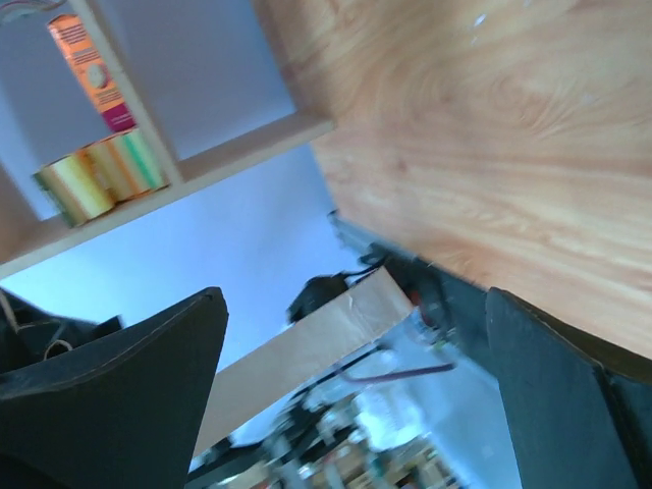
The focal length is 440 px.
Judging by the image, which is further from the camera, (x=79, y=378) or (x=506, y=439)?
(x=506, y=439)

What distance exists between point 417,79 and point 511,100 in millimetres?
103

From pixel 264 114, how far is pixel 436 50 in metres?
0.505

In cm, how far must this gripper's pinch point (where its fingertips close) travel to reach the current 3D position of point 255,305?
71.6

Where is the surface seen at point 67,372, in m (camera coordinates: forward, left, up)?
(0.078, 0.045, -0.022)

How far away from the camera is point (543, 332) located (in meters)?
0.096

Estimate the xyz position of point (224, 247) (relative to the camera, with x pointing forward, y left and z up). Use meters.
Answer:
(0.802, 0.181, -0.005)

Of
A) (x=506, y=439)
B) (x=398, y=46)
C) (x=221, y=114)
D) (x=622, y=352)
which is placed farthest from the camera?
(x=221, y=114)

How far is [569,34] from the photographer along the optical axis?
0.188 m

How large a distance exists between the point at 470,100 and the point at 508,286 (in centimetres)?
15.3

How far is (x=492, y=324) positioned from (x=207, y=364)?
0.087 meters

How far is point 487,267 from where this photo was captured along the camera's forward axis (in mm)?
362

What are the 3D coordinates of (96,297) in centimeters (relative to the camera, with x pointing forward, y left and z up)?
(75.8, 38.4, -9.0)

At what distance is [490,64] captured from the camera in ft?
0.806

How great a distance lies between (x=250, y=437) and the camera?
612mm

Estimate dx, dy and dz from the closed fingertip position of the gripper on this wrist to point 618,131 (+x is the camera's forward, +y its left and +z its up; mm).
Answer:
(38, -128, 68)

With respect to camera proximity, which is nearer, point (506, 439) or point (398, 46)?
point (398, 46)

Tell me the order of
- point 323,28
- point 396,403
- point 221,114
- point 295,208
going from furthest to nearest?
point 396,403
point 295,208
point 221,114
point 323,28

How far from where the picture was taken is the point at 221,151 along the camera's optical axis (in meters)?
0.642

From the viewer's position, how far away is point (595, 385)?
0.074m

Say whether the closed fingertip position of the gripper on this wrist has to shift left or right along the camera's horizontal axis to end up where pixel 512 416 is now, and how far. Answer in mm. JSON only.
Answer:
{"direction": "right", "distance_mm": 46}

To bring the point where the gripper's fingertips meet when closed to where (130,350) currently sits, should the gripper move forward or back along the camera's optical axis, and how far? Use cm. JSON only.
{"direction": "back", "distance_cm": 5.9}

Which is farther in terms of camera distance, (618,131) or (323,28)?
(323,28)

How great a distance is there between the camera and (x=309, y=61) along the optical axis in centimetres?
54.9

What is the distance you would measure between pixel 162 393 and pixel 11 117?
2.485 feet

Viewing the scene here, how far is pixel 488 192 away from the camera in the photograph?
0.308m

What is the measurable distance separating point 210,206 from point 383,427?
1.845 feet
